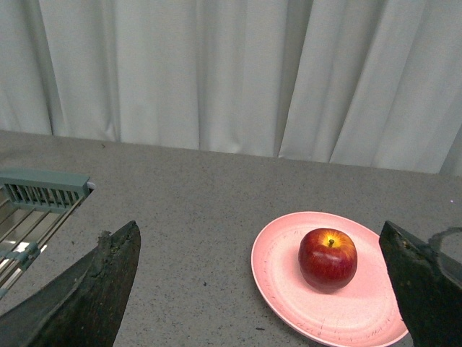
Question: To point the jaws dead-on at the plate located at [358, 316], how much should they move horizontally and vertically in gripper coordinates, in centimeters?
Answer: right 15.8 centimeters, down 27.7 centimeters

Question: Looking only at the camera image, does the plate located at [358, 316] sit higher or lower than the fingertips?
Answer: lower

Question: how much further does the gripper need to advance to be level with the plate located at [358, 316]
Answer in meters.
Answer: 0.154 meters

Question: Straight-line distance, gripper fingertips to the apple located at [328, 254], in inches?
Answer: 11.8 inches

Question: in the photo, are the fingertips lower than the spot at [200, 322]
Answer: no

